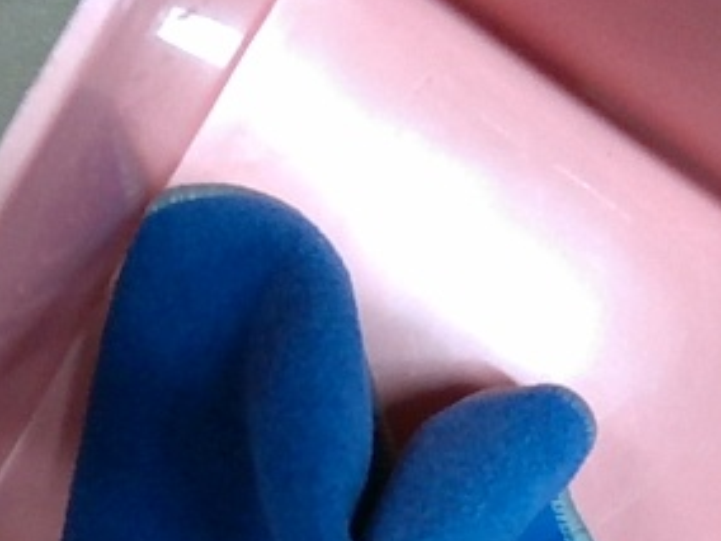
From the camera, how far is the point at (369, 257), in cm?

About 22.4 cm from the camera.

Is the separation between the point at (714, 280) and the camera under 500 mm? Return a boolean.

True

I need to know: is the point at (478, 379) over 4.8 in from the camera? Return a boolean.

True

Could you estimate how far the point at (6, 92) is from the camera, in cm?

It's roughly 21.4 cm from the lens.

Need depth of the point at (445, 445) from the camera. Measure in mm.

164 mm, roughly.

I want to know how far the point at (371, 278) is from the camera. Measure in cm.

About 22.4 cm.

